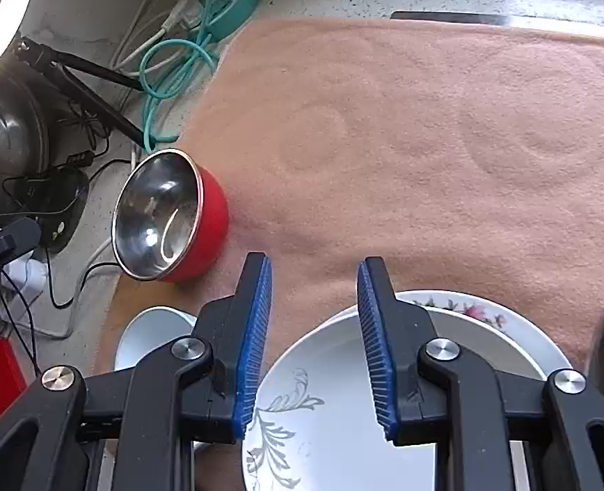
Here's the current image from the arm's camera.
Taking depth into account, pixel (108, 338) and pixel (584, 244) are 0.42 m apart.
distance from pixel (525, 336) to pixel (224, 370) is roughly 0.19 m
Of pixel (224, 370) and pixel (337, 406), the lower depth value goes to pixel (224, 370).
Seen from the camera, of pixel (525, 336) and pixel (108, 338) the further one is pixel (108, 338).
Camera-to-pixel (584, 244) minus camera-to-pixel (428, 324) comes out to 0.12 m.
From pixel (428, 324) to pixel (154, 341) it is 0.26 m.
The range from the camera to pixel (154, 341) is 0.31 m.
